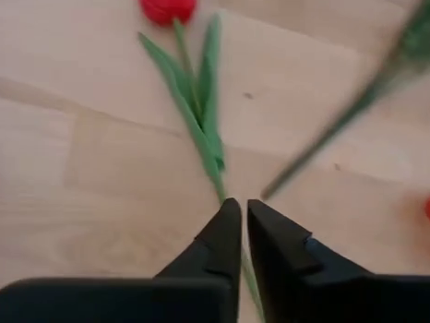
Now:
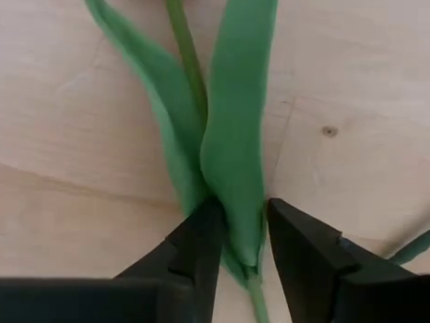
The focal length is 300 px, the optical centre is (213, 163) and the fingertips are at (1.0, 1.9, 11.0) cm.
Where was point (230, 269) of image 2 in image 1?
[202, 160]
